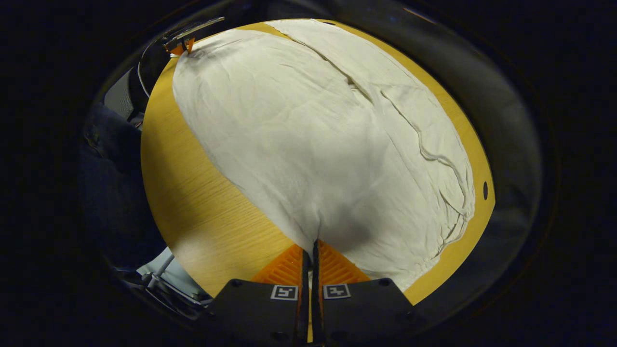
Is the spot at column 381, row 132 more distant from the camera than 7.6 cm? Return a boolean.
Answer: true
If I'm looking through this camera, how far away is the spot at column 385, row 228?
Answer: 14.8 cm
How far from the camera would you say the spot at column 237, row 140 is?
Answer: 14.6 cm
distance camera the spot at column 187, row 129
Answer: 14.3 cm
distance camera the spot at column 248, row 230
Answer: 13.8 cm
